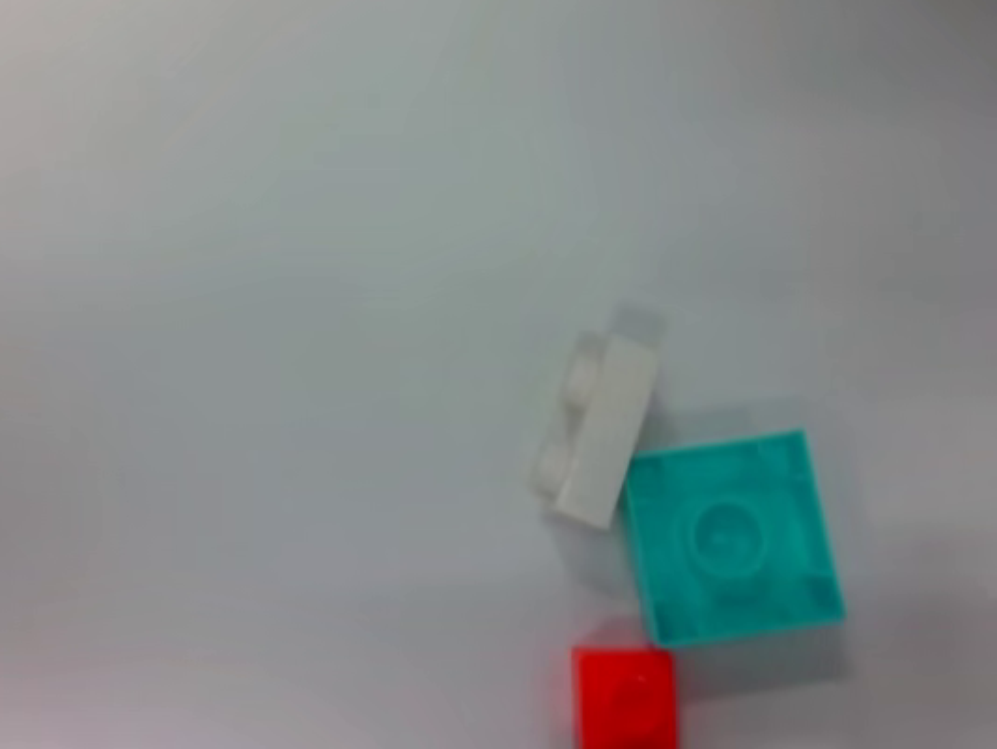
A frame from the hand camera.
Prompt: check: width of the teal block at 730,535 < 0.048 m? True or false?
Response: true

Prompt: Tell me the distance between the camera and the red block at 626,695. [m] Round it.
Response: 0.19

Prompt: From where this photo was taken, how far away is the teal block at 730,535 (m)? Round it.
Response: 0.19

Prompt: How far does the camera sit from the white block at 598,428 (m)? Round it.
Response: 0.19

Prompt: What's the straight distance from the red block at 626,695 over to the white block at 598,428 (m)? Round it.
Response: 0.04

